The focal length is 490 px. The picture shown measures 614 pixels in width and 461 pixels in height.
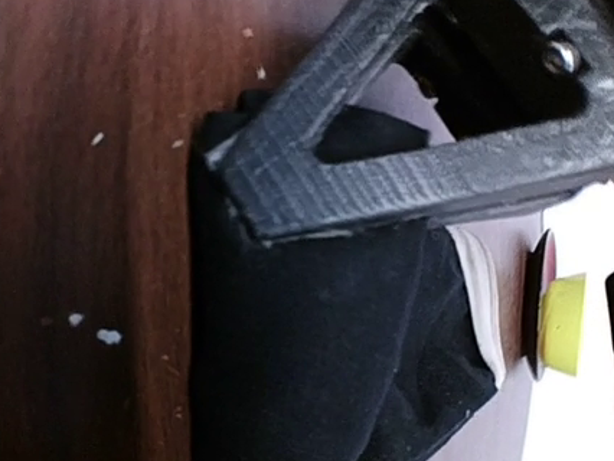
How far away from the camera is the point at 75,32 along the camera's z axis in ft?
0.222

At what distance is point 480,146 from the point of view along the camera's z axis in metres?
0.075

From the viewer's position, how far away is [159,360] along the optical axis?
8.2 cm

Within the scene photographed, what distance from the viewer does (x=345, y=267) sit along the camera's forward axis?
80 mm

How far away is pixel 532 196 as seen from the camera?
0.082m

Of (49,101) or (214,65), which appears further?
(214,65)

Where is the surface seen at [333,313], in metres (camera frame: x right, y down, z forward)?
(0.004, 0.014, 0.079)

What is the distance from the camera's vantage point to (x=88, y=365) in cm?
7.0

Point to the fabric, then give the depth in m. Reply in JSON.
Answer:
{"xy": [327, 359], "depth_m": 0.079}

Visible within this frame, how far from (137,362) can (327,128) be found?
51 millimetres

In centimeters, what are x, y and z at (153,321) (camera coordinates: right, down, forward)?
(-2.7, 1.6, 8.1)

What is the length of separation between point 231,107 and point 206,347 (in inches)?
1.92

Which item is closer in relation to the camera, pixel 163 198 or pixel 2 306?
pixel 2 306

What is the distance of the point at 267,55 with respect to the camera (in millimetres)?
108

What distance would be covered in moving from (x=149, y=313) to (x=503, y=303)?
0.314 m

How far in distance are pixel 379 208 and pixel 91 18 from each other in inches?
2.23

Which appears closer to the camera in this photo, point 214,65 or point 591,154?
point 591,154

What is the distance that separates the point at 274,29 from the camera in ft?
0.363
